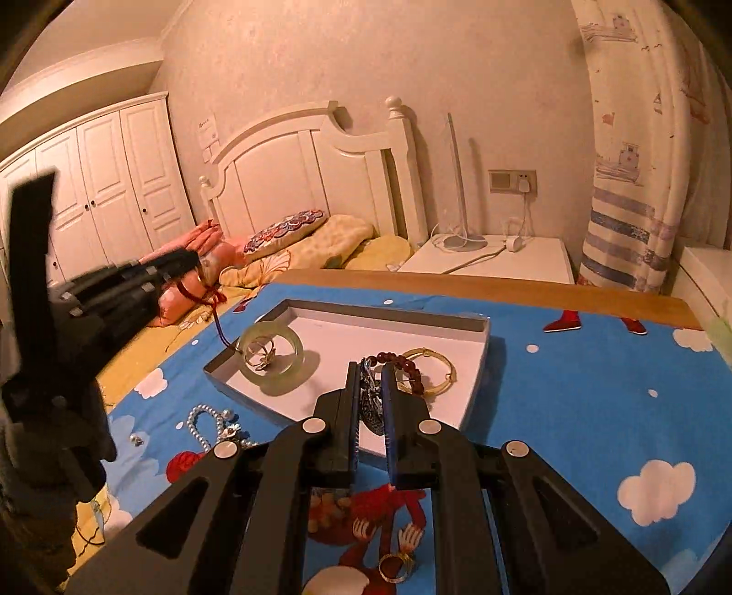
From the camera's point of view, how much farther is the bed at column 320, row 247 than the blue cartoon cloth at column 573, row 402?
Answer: 80.0 cm
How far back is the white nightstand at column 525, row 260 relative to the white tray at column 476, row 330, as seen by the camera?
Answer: 45.0 cm
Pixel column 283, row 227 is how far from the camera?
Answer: 101.8 cm
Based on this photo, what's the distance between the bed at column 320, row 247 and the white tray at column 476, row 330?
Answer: 79.5 cm
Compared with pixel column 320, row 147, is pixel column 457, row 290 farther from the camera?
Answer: no
